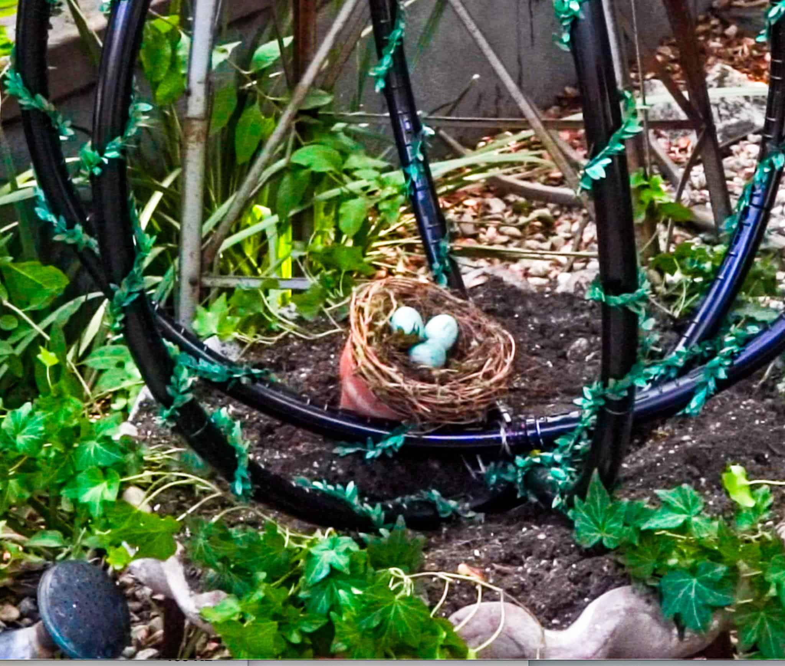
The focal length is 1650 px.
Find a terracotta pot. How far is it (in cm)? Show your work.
Location: (360, 391)
Edge pixels: (340, 355), (381, 418)
Span in the image = √((381 - 340)² + (418 - 355)²) = 75 px
Physical span ≈ 6.1 cm
Depth = focal length · physical span / span in the image = 1650 · 6.1 / 75 = 134.2 cm
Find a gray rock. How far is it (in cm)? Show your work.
Location: (723, 108)
Edge pixels: (646, 94), (765, 107)
Span in the image = √((765 - 646)² + (107 - 94)²) = 120 px
Physical span ≈ 17.0 cm
Depth = focal length · physical span / span in the image = 1650 · 17.0 / 120 = 233.8 cm
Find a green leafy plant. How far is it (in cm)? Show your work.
Location: (319, 594)
Edge pixels: (192, 559), (451, 625)
Span in the image = √((451 - 192)² + (625 - 559)²) = 267 px
Physical span ≈ 18.6 cm
Depth = focal length · physical span / span in the image = 1650 · 18.6 / 267 = 114.9 cm
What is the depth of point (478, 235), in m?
2.056
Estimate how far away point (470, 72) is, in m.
2.327
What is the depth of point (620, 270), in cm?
108.3
